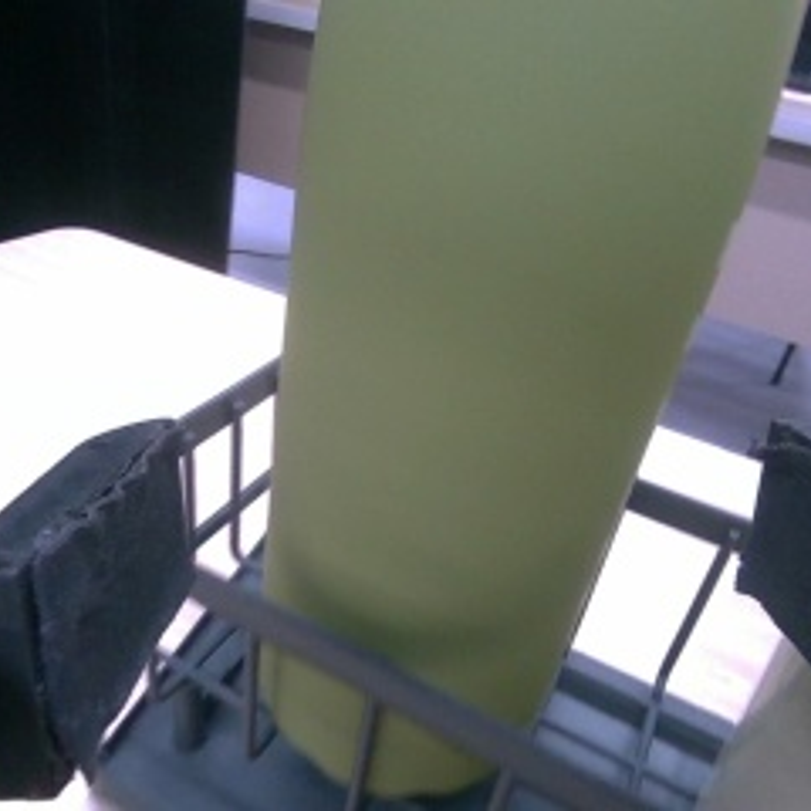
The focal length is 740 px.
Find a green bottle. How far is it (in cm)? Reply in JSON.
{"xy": [515, 339], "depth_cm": 10.0}
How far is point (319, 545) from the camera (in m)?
0.130
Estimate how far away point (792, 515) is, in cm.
8.9
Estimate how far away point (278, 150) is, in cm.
178.2
